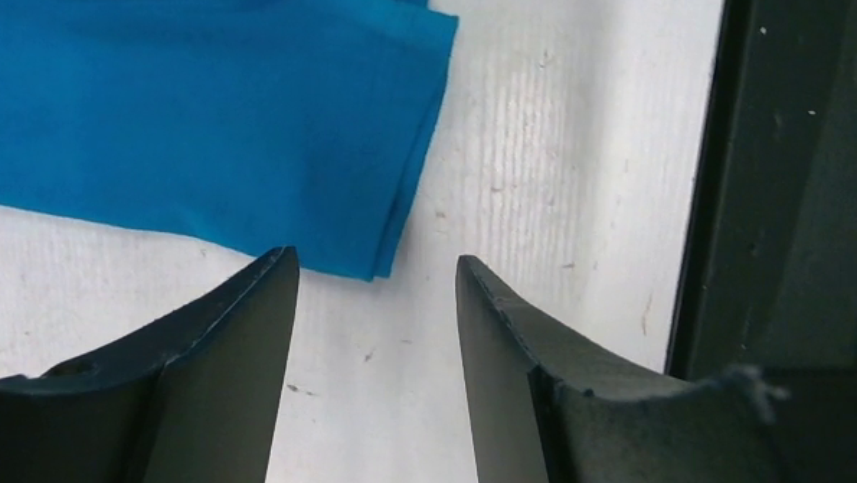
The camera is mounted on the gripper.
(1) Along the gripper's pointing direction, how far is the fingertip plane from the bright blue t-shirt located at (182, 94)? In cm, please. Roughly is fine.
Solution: 7 cm
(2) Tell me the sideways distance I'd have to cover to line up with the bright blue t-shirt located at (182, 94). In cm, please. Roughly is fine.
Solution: Left: 7 cm
